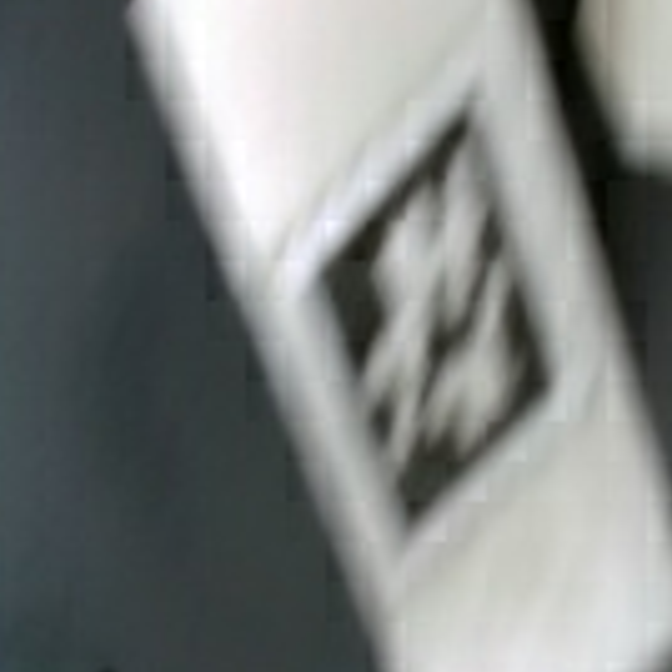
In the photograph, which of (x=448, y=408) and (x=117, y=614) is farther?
(x=117, y=614)

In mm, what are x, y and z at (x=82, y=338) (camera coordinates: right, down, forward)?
(-36, 0, 118)

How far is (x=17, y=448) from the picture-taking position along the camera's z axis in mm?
123

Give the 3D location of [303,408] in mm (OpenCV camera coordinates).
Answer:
(-3, 4, 85)

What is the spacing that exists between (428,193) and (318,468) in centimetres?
4.6

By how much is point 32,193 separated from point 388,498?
59 millimetres

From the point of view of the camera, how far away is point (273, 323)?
0.083 m

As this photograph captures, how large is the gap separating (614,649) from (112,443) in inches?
2.90

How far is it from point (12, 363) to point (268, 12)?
6.2 cm

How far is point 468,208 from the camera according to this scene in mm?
79

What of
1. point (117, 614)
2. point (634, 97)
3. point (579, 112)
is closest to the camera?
point (634, 97)

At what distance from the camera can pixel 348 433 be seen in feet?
0.279

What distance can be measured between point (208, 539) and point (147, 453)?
0.45 inches

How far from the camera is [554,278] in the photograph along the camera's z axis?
0.079 m

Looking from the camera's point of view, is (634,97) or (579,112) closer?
(634,97)

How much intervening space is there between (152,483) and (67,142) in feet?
0.099

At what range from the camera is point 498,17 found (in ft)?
0.246

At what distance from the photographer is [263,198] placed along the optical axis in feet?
0.265

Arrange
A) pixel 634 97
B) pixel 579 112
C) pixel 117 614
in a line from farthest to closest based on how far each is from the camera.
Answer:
pixel 117 614
pixel 579 112
pixel 634 97

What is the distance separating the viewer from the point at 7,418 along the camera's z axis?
4.80 inches

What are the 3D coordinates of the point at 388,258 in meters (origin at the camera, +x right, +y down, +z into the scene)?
(0.005, -0.004, 0.081)

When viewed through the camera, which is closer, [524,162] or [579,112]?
[524,162]

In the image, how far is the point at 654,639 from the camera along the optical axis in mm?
85
